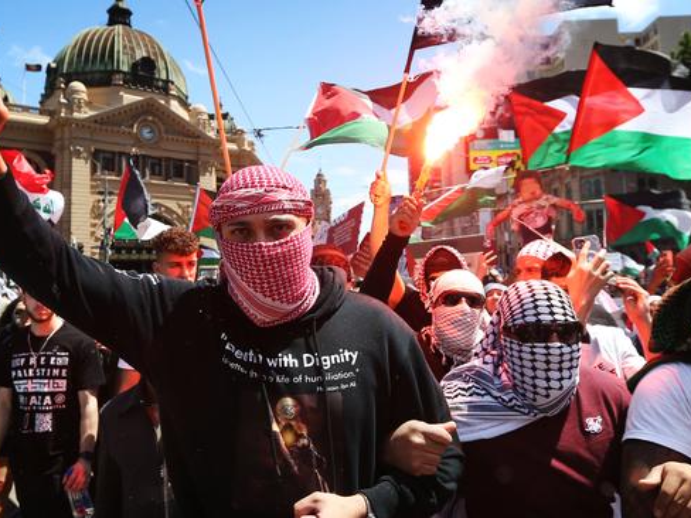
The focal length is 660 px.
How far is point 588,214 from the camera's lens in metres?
44.2

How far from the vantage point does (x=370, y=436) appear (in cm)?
193

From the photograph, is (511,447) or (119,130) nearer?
(511,447)

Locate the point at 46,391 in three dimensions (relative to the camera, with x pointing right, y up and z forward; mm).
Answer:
(-1971, -871, 4330)

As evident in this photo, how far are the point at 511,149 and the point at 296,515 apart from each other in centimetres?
2859

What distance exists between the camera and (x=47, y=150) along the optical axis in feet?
177

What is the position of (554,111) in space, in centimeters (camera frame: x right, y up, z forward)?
(284, 201, 888)

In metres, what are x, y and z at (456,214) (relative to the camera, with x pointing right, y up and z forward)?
(1.99, 0.80, 11.72)

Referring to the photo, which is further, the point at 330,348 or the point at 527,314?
the point at 527,314

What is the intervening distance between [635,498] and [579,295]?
5.66 feet

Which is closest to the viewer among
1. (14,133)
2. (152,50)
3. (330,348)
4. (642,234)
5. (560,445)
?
(330,348)

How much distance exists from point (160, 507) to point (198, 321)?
1462 mm

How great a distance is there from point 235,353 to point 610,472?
4.84 feet

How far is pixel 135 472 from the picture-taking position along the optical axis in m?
3.07

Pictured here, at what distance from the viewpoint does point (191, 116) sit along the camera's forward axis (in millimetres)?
61722

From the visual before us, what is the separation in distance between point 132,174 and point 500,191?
8.92m

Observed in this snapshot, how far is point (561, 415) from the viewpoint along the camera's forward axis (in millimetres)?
2497

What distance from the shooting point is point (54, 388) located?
171 inches

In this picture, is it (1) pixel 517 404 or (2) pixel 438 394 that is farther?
(1) pixel 517 404

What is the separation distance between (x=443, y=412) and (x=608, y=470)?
79 cm

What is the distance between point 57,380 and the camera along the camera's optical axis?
435 cm

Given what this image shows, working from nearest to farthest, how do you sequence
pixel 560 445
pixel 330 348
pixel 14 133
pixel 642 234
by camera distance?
pixel 330 348 → pixel 560 445 → pixel 642 234 → pixel 14 133

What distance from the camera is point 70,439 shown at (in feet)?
14.2
